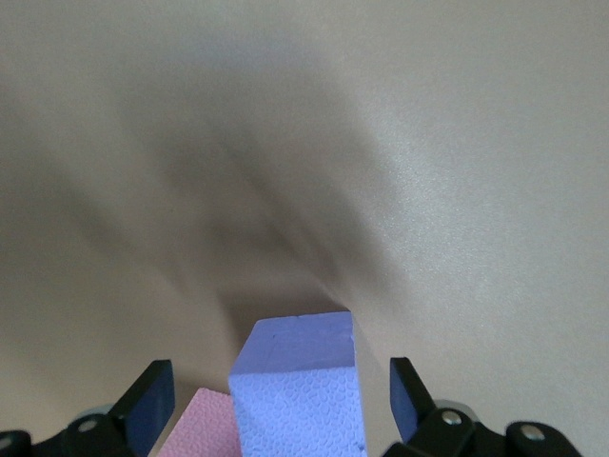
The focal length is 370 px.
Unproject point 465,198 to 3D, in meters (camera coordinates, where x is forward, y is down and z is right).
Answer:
(0.198, -0.017, 0.086)

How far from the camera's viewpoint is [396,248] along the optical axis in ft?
0.677

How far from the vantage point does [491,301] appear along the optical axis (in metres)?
0.206

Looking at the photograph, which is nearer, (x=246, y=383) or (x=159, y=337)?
(x=246, y=383)

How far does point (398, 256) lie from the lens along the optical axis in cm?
20.7

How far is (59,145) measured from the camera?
0.215 m

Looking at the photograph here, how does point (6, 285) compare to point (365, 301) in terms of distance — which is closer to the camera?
point (365, 301)

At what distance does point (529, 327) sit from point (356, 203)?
121mm

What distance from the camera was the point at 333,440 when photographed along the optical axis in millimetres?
158

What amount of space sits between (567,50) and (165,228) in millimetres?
233

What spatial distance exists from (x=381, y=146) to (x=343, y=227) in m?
0.048

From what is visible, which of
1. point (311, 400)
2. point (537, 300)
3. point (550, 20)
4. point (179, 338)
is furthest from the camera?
point (179, 338)

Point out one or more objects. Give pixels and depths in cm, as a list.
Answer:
- purple block [300,382]: 15.6 cm

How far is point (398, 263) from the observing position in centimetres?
20.8

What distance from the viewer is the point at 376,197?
20.2 cm

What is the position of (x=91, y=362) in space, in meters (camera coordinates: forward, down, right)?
(0.240, 0.087, -0.142)

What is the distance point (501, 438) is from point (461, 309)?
114 millimetres

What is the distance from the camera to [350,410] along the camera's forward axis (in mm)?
155
